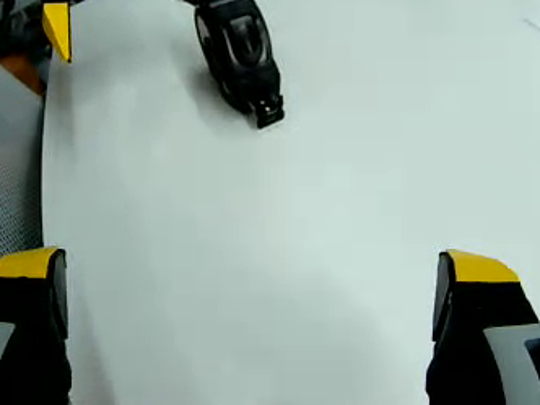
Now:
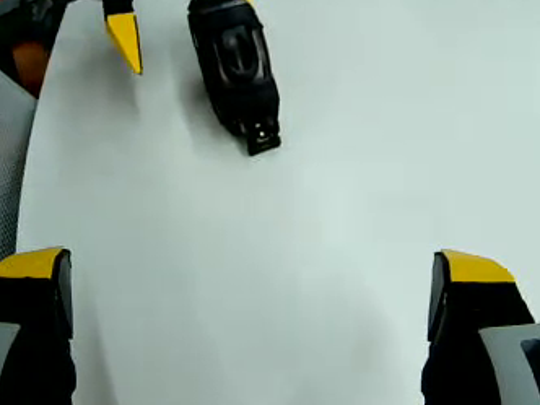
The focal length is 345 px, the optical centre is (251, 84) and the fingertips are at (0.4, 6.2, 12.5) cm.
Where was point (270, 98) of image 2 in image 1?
[272, 78]
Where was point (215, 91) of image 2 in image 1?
[223, 75]
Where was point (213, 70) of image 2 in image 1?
[223, 55]
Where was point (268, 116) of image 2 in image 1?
[271, 93]
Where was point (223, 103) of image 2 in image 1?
[231, 84]
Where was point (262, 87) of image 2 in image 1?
[265, 68]
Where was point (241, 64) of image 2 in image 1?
[250, 48]
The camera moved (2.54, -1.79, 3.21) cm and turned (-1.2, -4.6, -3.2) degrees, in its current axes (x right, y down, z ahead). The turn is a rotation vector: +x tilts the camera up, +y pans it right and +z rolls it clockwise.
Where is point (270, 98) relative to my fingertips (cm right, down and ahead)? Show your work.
In image 1: (272, 78)
Lens distortion: small
Corrected for the turn = (272, 78) rotated by (1.2, 4.6, 3.2) degrees = (301, 73)
Shift in x = 301 − 270 = 31 px
Pixels from centre = 301 − 251 = 50 px
Depth = (focal length × move right − pixels from centre × move ahead) ÷ shift = (345 × 2.54 − 50 × 3.21) ÷ 31 = (876.3 − 160.5) ÷ 31 = 715.8 ÷ 31 = 23.1 cm
Right of the camera = (x − centre x) × depth ÷ focal length = (270 − 251) × 23.1 ÷ 345 = 1.3 cm
Down from the camera = (y − centre y) × depth ÷ focal length = (98 − 84) × 23.1 ÷ 345 = 0.9 cm
From the fingertips = (right, down, depth) − fingertips = (1.3, 0.9, 23.1) − (0.4, 6.2, 12.5) = (0.9, -5.3, 10.6) cm
Between the fingers? no
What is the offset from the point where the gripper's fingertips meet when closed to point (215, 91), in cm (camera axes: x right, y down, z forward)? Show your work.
In image 1: (223, 75)
Lens distortion: small
Corrected for the turn = (223, 75) rotated by (1.2, 4.6, 3.2) degrees = (251, 67)
Shift in x = 251 − 215 = 36 px
Pixels from centre = 251 − 251 = 0 px
Depth = (focal length × move right − pixels from centre × move ahead) ÷ shift = (345 × 2.54 − 0 × 3.21) ÷ 36 = (876.3 − 0) ÷ 36 = 876.3 ÷ 36 = 24.3 cm
Right of the camera = (x − centre x) × depth ÷ focal length = (215 − 251) × 24.3 ÷ 345 = -2.5 cm
Down from the camera = (y − centre y) × depth ÷ focal length = (91 − 84) × 24.3 ÷ 345 = 0.5 cm
From the fingertips = (right, down, depth) − fingertips = (-2.5, 0.5, 24.3) − (0.4, 6.2, 12.5) = (-2.9, -5.7, 11.8) cm
Between the fingers? no
